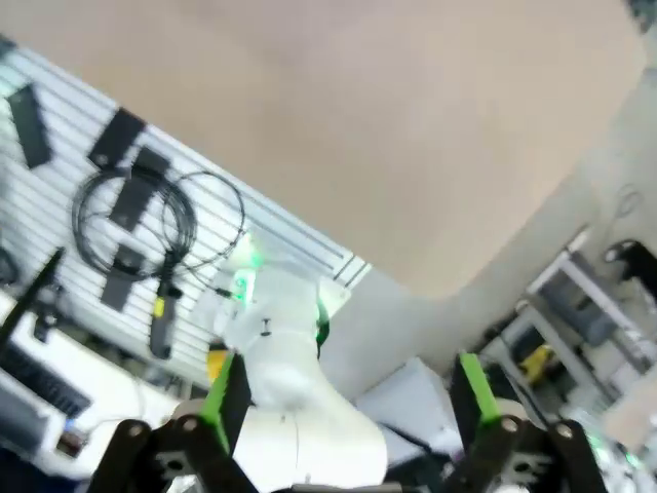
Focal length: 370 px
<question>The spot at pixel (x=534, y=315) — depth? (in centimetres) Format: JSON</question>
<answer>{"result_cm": 177}</answer>
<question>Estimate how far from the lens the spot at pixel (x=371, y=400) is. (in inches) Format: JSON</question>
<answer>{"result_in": 80}</answer>
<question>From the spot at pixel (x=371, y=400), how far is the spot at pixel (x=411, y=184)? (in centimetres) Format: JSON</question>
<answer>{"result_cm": 181}</answer>
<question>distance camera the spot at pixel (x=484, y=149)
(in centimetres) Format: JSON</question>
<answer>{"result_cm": 46}</answer>
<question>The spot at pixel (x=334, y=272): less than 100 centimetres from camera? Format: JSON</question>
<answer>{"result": true}</answer>
